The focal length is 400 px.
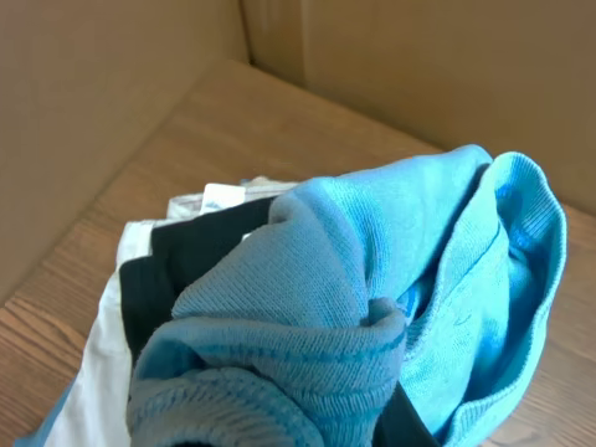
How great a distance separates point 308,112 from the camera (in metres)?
0.516

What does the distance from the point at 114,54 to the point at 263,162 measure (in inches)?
7.21

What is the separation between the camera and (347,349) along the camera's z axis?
0.227 feet

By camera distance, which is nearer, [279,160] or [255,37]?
[279,160]

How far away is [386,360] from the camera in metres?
0.071

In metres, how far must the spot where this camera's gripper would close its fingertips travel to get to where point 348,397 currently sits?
0.027

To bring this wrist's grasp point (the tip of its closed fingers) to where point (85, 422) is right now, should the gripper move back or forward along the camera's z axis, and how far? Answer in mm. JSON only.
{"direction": "forward", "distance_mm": 218}

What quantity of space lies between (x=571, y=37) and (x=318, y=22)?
0.830ft

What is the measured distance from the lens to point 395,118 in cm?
49.6

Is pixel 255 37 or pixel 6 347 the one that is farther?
pixel 255 37

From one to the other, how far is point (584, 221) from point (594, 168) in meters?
0.076

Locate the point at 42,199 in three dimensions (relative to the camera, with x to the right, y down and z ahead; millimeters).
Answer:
(-246, -23, 411)

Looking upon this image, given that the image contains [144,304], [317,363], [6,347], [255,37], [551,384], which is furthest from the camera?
[255,37]

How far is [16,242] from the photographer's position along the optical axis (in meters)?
0.408

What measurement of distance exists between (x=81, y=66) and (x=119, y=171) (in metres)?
0.132

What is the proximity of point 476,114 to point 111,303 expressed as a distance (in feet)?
1.311

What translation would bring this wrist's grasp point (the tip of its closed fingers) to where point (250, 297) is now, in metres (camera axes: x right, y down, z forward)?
(-0.017, -0.019, -0.013)

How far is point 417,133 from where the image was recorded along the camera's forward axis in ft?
1.624

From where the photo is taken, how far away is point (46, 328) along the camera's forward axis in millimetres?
410

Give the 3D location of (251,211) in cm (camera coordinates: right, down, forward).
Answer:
(-3.5, -0.9, 31.5)

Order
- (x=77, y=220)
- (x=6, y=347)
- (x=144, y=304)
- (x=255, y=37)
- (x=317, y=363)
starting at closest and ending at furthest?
(x=317, y=363) < (x=144, y=304) < (x=6, y=347) < (x=77, y=220) < (x=255, y=37)

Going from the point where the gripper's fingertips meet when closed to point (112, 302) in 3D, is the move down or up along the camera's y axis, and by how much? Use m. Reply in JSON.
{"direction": "down", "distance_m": 0.031}

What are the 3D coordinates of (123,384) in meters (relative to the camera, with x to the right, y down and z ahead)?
(-0.132, 0.123, 0.319)

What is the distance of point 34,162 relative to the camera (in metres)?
0.386

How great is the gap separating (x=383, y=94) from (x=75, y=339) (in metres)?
0.417

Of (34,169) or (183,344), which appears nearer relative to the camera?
(183,344)

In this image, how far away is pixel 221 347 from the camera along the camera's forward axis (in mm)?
77
